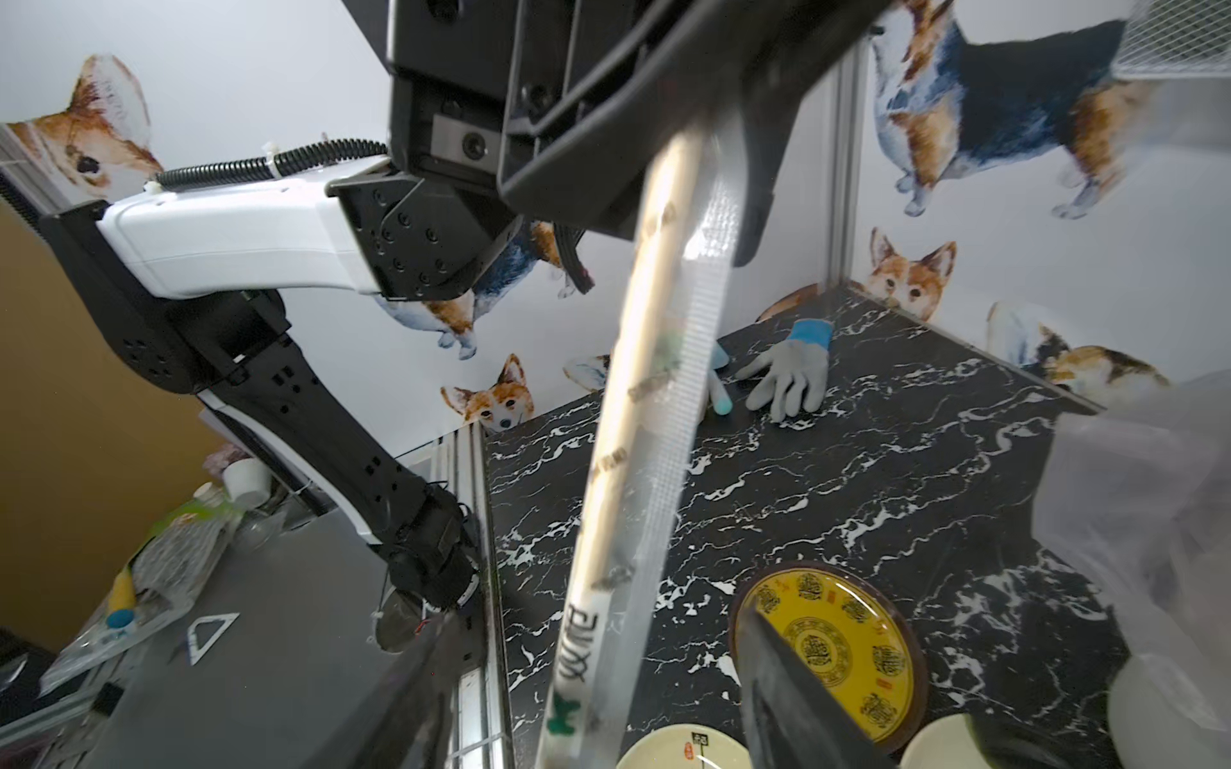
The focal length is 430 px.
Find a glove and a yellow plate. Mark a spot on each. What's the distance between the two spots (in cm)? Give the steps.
Glove: pixel (797, 359), depth: about 64.6 cm
Yellow plate: pixel (844, 628), depth: about 39.0 cm
Difference in the image plane: about 25.7 cm
Depth difference = 64.6 - 39.0 = 25.6 cm
Straight-line distance = sqrt(difference in the image plane^2 + depth difference^2) = sqrt(25.7^2 + 25.6^2) = 36.3 cm
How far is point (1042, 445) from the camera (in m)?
0.468
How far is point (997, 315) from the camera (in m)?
0.587
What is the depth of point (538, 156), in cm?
8.1
